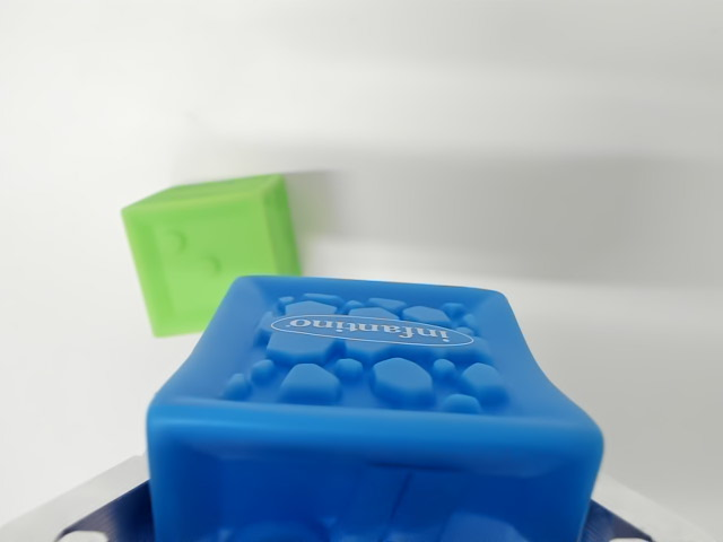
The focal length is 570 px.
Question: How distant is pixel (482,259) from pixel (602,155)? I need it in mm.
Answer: roughly 71 mm

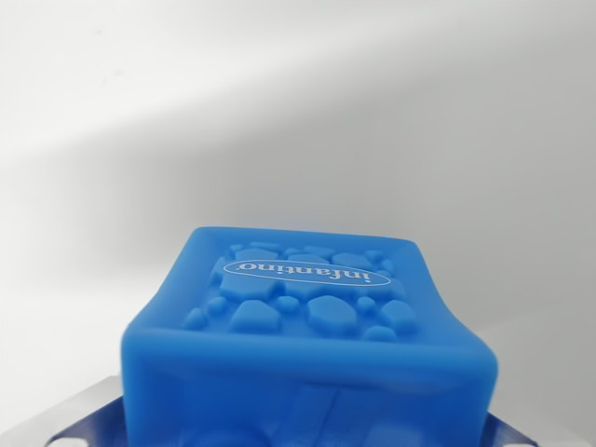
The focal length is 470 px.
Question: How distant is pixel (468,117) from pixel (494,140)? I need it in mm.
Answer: roughly 10 mm

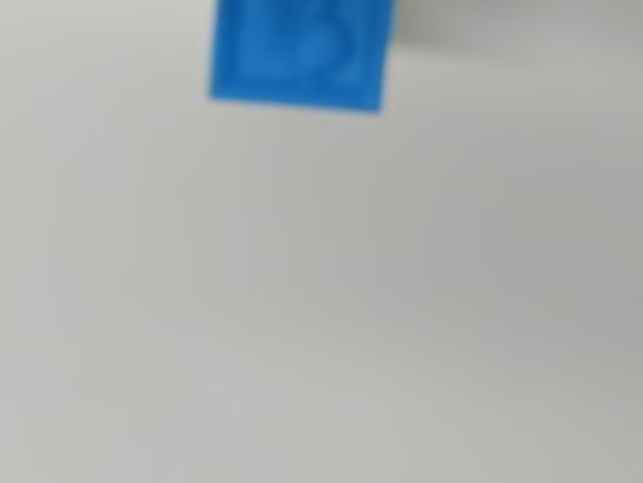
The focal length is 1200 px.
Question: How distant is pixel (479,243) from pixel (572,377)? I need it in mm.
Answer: roughly 73 mm

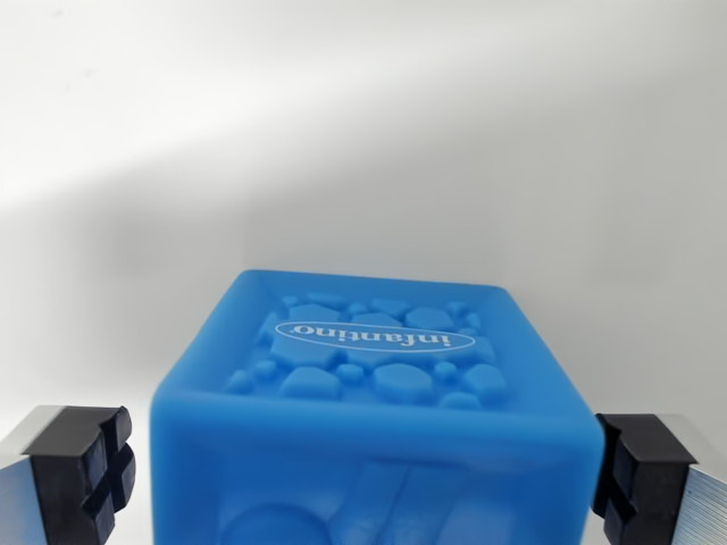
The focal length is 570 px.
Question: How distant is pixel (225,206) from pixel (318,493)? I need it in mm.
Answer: roughly 60 mm

